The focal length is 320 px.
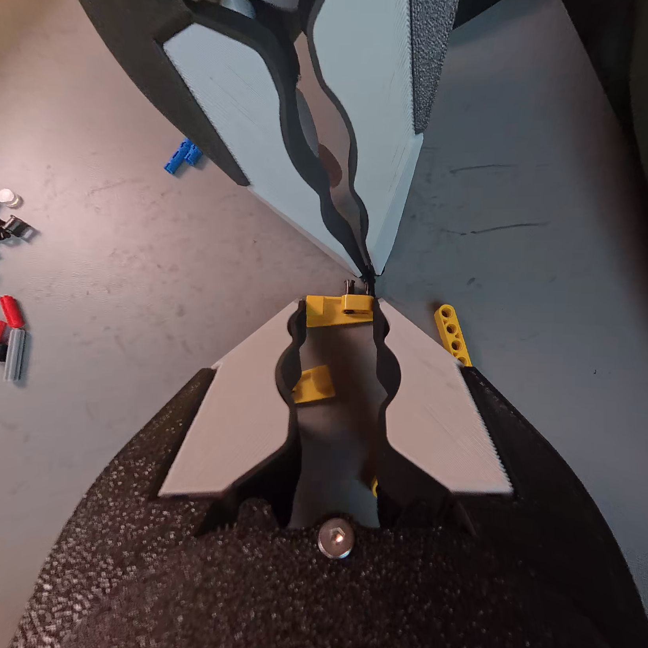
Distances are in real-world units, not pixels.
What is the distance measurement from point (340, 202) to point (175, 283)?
93mm

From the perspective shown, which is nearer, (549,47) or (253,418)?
(253,418)

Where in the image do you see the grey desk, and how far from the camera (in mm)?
(138,269), 164 mm

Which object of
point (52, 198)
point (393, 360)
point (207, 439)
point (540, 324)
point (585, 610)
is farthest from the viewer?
point (52, 198)

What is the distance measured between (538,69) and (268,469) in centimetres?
25.9

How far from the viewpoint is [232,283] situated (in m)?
0.161

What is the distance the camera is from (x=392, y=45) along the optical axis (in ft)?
0.275

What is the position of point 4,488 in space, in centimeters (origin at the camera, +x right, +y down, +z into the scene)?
(-13.4, 7.0, 14.1)

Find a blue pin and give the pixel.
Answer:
(183, 157)

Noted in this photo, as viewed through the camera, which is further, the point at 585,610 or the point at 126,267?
the point at 126,267

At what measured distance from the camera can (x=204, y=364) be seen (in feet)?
0.498

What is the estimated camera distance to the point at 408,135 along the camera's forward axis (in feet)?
0.325

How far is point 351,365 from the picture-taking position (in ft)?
0.491

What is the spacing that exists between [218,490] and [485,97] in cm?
23.3

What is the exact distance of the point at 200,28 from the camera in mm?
85

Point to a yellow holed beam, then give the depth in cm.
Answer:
(452, 335), 14.4 cm

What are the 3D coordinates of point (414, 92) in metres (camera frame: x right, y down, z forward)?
(0.026, -0.065, 0.091)

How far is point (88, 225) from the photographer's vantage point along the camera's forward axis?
0.170 metres

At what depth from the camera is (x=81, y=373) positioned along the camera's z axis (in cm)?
15.2

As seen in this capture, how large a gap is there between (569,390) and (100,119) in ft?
0.917
